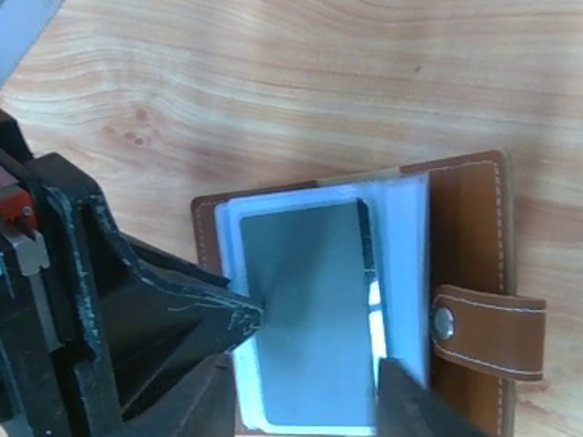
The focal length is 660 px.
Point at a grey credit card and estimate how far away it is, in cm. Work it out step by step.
Position in the image: (306, 246)
Endpoints: (304, 209), (326, 426)
Span in pixels = sqrt((326 - 304)**2 + (426 - 209)**2) = 218 px
Actual span ~ 8.4 cm
Distance = focal length * actual span / span in pixels = 660 * 8.4 / 218 = 25.4 cm
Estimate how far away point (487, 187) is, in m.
0.201
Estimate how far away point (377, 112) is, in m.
0.246
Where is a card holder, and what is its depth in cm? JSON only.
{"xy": [487, 321], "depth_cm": 19.2}
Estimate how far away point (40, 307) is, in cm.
16.1
